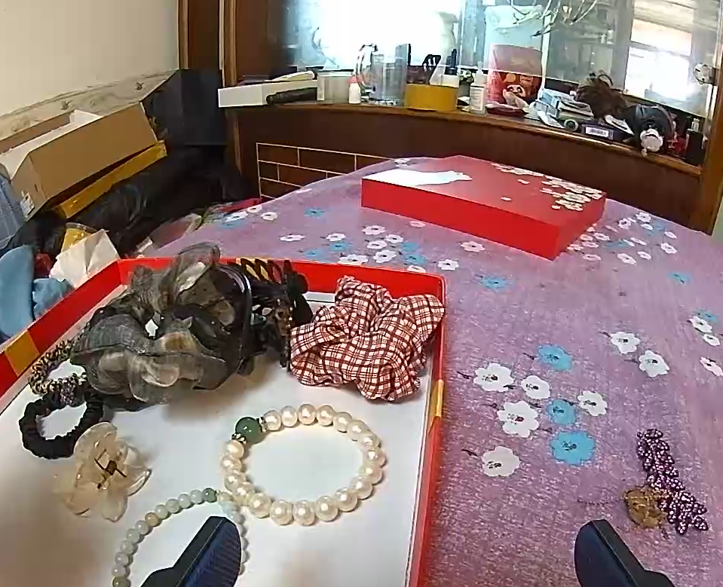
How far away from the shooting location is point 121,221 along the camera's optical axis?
0.97 meters

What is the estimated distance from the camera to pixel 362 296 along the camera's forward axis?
258 mm

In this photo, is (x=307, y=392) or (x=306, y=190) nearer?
(x=307, y=392)

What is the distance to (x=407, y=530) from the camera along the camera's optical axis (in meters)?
0.17

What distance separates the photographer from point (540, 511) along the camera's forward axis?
6.81 inches

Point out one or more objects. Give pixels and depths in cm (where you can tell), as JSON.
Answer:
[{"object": "red checked scrunchie", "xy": [367, 335], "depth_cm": 23.4}, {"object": "pearl bracelet", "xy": [303, 463]}, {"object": "grey scrunchie", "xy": [167, 335], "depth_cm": 19.9}, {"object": "pale bead bracelet", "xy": [152, 531]}, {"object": "red tray", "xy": [429, 478], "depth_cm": 17.4}, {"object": "black scrunchie", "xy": [57, 426], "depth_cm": 21.2}]

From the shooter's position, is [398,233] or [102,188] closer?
[398,233]

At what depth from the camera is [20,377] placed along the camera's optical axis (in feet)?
0.80

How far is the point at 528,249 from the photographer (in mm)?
434

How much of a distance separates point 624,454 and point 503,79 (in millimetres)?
941

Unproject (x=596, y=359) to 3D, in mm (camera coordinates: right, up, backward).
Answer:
(155, -39, -276)

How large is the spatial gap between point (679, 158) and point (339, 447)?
842 mm

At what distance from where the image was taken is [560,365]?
0.884 feet

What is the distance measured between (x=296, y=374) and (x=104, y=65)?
65.06 inches

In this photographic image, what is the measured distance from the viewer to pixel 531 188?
529 mm

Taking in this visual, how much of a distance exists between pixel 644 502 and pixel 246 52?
56.94 inches

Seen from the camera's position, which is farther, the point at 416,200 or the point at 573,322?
the point at 416,200

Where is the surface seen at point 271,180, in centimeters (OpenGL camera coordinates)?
(-25.7, 32.8, -128.1)
